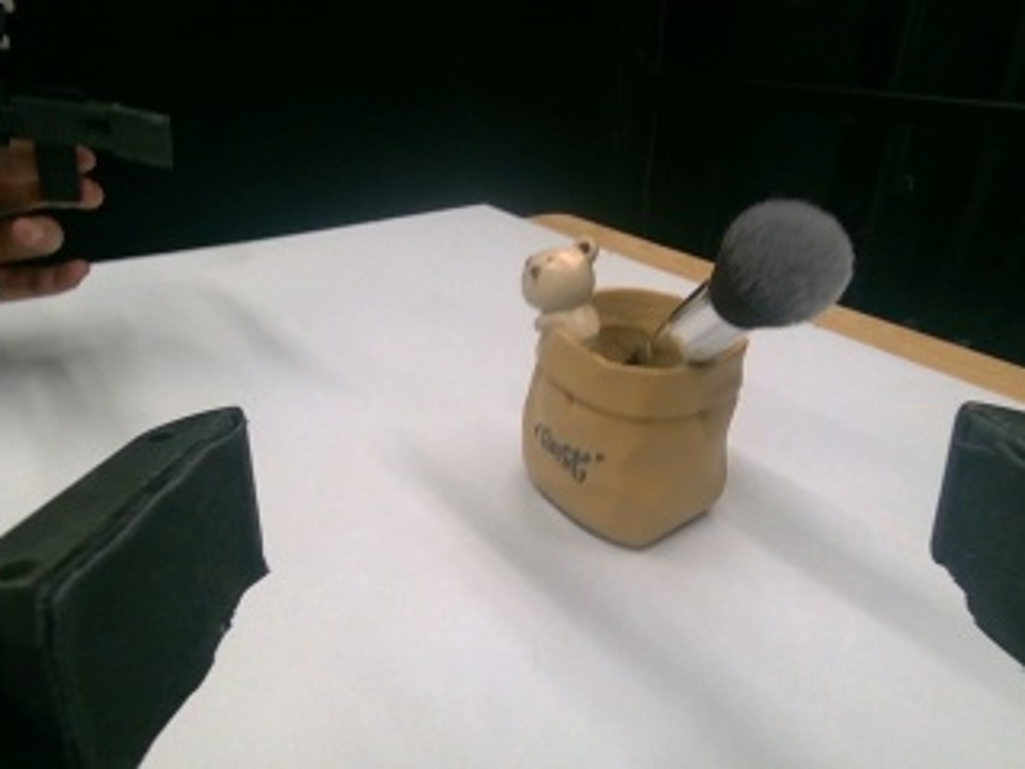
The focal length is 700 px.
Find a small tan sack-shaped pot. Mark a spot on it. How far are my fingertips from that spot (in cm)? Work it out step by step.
Where the fingertips would meet: pixel (585, 425), depth ≈ 11.2 cm
Small tan sack-shaped pot: pixel (623, 421), depth ≈ 24.0 cm
Ahead = object depth - fingertip depth = 24.0 - 11.2 = 12.8 cm
Right of the fingertips ≈ 2.3 cm
Down from the fingertips ≈ 0.6 cm
Total distance = sqrt(ahead^2 + right^2 + down^2) = sqrt(12.8^2 + 2.3^2 + 0.6^2) = 13.0 cm
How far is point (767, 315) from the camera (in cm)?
19.4
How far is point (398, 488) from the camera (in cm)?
29.8
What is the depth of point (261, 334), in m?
0.43
